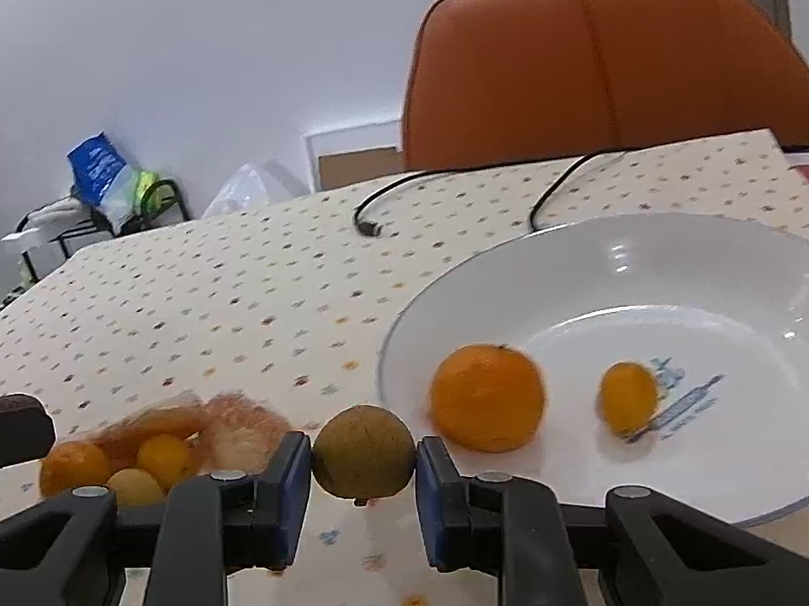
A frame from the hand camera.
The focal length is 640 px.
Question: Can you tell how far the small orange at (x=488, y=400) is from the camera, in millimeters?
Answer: 216 mm

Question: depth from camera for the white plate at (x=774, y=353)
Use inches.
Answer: 9.0 in

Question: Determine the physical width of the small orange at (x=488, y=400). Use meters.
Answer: 0.041 m

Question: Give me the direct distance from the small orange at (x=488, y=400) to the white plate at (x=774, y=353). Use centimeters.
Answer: 13.0 cm

